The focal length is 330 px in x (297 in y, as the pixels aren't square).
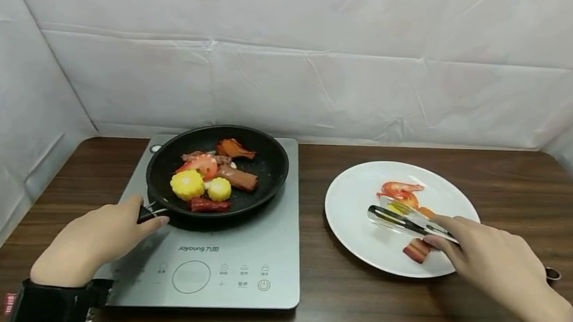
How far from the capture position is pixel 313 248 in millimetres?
507

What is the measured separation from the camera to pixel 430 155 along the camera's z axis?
2.267 ft

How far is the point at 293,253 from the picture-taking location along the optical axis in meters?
0.437

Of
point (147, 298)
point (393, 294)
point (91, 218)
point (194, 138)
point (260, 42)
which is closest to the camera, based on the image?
point (91, 218)

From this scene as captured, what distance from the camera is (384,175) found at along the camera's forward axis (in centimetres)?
58.6

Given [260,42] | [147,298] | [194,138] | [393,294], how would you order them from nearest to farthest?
1. [147,298]
2. [393,294]
3. [260,42]
4. [194,138]

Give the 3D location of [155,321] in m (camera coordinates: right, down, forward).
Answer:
(-0.167, 0.228, 0.413)

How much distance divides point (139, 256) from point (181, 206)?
9.1cm

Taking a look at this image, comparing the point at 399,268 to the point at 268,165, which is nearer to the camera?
the point at 399,268

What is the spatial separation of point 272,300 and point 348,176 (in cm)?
26.9

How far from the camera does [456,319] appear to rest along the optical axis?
1.393ft

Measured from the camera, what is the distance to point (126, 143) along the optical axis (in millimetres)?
684

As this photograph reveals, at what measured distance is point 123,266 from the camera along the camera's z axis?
0.419 meters

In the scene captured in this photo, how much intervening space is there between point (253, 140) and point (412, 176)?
29.1 centimetres

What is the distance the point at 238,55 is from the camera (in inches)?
20.66

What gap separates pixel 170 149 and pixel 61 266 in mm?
266

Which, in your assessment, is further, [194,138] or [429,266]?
[194,138]

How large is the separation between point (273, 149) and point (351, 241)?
7.95 inches

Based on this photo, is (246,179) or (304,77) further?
(304,77)

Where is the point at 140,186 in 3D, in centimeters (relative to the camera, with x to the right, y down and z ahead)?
(-22.4, 4.3, 50.6)

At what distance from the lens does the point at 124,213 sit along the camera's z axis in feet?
1.224

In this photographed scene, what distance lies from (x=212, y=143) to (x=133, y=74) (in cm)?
17.8

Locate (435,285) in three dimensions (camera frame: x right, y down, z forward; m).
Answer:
(0.213, 0.197, 0.459)
